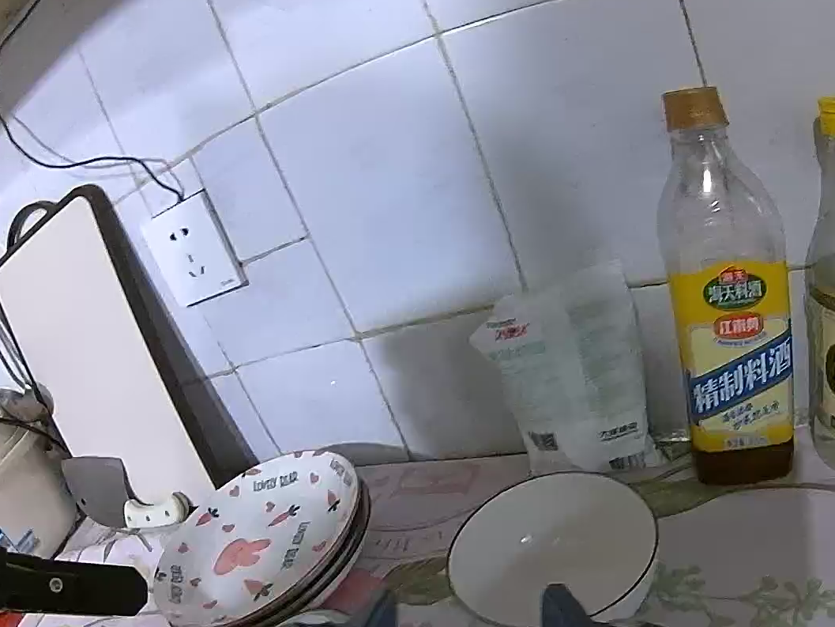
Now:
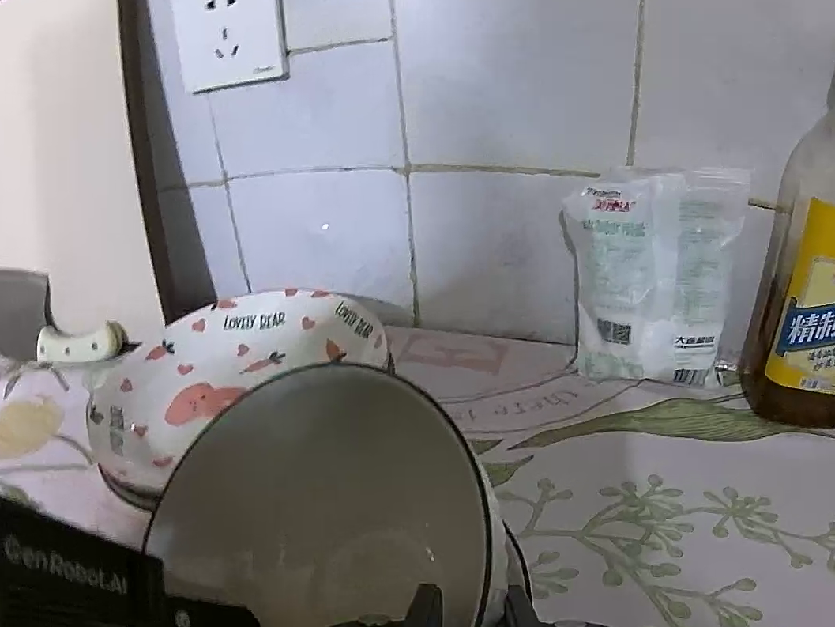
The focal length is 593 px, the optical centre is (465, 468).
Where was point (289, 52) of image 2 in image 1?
[241, 263]
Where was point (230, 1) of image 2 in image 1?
[184, 232]
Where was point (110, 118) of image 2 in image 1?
[130, 338]
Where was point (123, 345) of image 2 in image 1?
[189, 509]
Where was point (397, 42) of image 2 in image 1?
[312, 238]
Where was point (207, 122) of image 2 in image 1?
[205, 328]
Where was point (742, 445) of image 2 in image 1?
[676, 517]
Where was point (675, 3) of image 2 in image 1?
[504, 131]
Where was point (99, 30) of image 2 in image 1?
[100, 269]
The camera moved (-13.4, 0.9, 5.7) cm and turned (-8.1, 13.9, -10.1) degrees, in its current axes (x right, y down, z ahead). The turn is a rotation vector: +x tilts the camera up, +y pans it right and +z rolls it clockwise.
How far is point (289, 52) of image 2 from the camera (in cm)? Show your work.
In image 1: (241, 263)
Lens distortion: too large to triangulate
Depth ≈ 31.8 cm
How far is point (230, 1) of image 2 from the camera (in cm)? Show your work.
In image 1: (184, 232)
Lens distortion: too large to triangulate
Depth ≈ 28.5 cm
